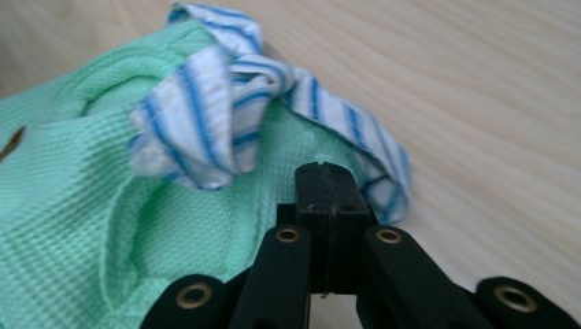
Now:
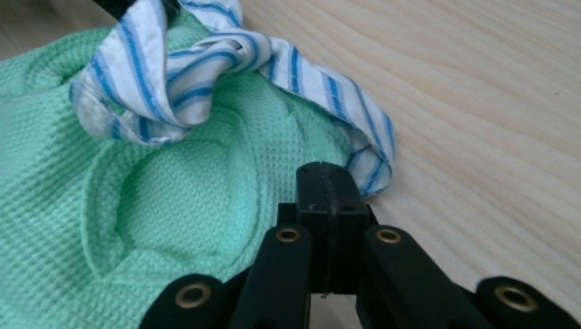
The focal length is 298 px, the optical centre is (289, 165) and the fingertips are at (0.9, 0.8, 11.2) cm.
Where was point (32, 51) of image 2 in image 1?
[58, 78]
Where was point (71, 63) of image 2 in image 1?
[94, 88]
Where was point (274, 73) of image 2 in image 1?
[293, 100]
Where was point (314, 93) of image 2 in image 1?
[334, 122]
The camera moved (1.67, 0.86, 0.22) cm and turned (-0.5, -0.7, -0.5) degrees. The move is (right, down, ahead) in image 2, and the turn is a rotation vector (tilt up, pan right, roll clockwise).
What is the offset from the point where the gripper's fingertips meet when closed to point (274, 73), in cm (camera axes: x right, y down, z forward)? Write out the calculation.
Match in image 1: (293, 100)
Lens distortion: small
Without the rotation = (293, 100) rotated by (0.5, 0.7, 0.5) degrees = (297, 97)
Shift in y = 97 - 73 = 24 px
Pixels from centre = 97 - 165 = -68 px
Depth = (focal length * move down - pixels from centre * move ahead) / shift = (298 * 0.86 - (-68) * 0.22) / 24 = (256.28 - (-14.96)) / 24 = 271.24 / 24 = 11.3 cm
Right of the camera = (x - centre x) * depth / focal length = (274 - 289) * 11.3 / 298 = -0.6 cm
Down from the camera = (y - centre y) * depth / focal length = (73 - 165) * 11.3 / 298 = -3.5 cm
Offset = (right, down, depth) - fingertips = (-0.6, -3.5, 11.3) - (0.9, 0.8, 11.2) = (-1.5, -4.3, 0.1) cm
Between the fingers? no
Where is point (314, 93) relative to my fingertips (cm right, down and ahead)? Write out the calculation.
Match in image 1: (334, 122)
Lens distortion: small
Without the rotation = (334, 122) rotated by (0.5, 0.7, 0.5) degrees = (338, 120)
Shift in y = 120 - 93 = 27 px
Pixels from centre = 120 - 165 = -45 px
Depth = (focal length * move down - pixels from centre * move ahead) / shift = (298 * 0.86 - (-45) * 0.22) / 27 = (256.28 - (-9.9)) / 27 = 266.18 / 27 = 9.9 cm
Right of the camera = (x - centre x) * depth / focal length = (314 - 289) * 9.9 / 298 = 0.8 cm
Down from the camera = (y - centre y) * depth / focal length = (93 - 165) * 9.9 / 298 = -2.4 cm
Offset = (right, down, depth) - fingertips = (0.8, -2.4, 9.9) - (0.9, 0.8, 11.2) = (-0.1, -3.2, -1.3) cm
Between the fingers? no
